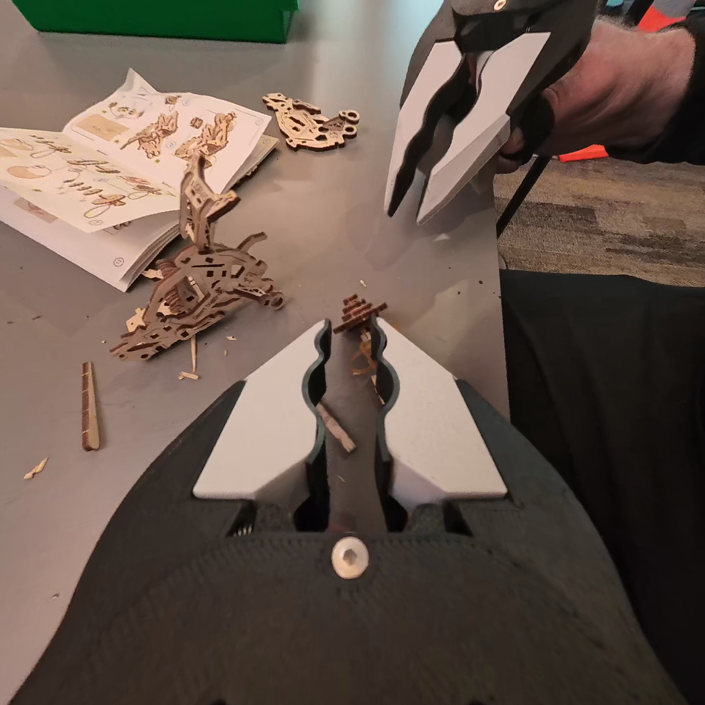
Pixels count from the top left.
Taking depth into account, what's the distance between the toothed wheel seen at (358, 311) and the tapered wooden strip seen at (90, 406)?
Approximately 0.157m

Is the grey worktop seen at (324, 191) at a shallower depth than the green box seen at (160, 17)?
Yes

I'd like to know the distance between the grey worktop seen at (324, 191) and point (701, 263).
Approximately 1.605m

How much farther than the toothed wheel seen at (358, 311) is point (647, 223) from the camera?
Approximately 1.002m

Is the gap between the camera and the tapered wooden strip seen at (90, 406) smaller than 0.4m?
Yes

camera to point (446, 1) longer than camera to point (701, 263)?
No

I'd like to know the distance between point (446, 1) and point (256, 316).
Approximately 0.226m

